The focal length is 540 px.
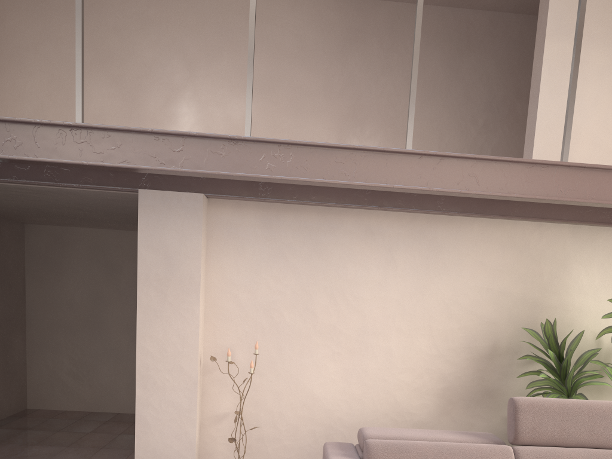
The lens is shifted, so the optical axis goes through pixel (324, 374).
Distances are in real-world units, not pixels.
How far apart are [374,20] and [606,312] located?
3.57 m

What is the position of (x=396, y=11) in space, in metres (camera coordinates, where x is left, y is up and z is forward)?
(-0.69, 3.46, 5.17)

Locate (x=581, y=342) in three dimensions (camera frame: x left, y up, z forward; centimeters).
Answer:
(-183, 23, 385)

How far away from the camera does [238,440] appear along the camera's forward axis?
3812 mm

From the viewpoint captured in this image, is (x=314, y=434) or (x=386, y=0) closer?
(x=314, y=434)

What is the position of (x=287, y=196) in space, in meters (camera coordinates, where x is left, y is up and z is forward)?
(0.25, 1.17, 3.58)

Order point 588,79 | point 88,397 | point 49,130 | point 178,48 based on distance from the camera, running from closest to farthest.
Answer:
point 49,130
point 588,79
point 178,48
point 88,397

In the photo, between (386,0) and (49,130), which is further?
(386,0)

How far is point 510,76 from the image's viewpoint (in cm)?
531

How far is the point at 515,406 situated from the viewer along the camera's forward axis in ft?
9.68

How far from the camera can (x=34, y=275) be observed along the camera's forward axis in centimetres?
588

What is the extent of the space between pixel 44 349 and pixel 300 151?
440cm

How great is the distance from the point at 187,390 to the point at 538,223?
103 inches

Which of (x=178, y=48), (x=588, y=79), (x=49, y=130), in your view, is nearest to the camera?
(x=49, y=130)

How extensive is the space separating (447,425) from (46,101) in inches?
186

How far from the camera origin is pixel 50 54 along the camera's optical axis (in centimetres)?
505

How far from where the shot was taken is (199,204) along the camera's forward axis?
340 cm

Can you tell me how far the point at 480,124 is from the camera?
17.6 feet

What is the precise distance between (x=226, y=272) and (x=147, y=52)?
293 centimetres

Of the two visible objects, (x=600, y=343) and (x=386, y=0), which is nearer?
(x=600, y=343)

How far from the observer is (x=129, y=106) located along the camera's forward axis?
5152 millimetres

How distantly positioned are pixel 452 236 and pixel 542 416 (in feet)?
4.68

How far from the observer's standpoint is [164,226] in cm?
341
